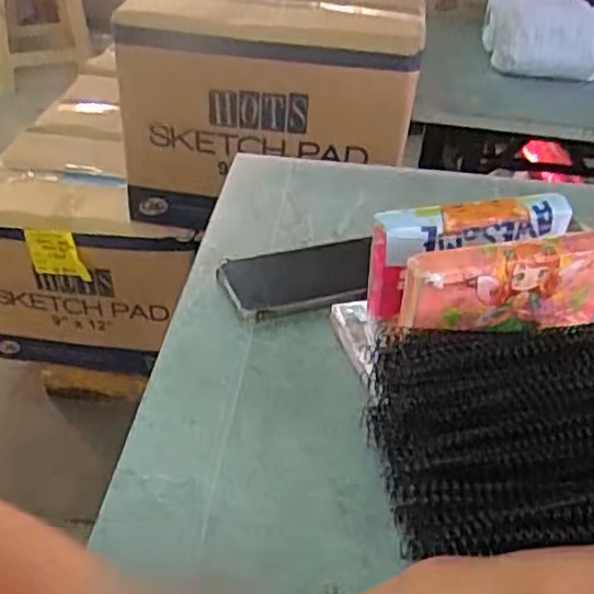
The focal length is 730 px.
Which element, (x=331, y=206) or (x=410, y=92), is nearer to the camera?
(x=331, y=206)

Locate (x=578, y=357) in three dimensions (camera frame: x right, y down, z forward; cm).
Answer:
(17.2, 3.7, 44.8)

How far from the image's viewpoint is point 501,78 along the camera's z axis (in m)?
1.497

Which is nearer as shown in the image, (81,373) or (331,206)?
(331,206)

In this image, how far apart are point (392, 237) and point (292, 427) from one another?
0.151 metres

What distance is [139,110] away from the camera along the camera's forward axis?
124.9 cm

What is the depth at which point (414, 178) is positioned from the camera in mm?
794

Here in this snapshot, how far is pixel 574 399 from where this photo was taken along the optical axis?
44.9cm

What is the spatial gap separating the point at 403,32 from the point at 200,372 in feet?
2.744

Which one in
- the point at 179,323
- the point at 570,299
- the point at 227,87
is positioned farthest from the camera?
the point at 227,87

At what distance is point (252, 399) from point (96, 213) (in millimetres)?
931

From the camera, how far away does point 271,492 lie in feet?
1.485

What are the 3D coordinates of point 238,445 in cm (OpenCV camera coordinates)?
(-4.0, 10.1, 48.9)

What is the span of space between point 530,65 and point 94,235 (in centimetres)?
92.6

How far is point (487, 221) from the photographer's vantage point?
53.0 cm

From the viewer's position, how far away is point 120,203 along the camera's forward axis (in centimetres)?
137.4

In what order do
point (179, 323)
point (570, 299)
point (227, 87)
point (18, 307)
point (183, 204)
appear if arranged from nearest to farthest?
point (570, 299) < point (179, 323) < point (227, 87) < point (183, 204) < point (18, 307)

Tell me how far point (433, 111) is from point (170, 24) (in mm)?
474

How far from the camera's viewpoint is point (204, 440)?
0.490 meters

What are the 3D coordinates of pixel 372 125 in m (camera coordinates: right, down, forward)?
(0.124, -0.284, 1.213)

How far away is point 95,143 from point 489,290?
1342mm

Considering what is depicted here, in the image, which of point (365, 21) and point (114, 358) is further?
point (114, 358)

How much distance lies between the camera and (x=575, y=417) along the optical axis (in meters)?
0.453
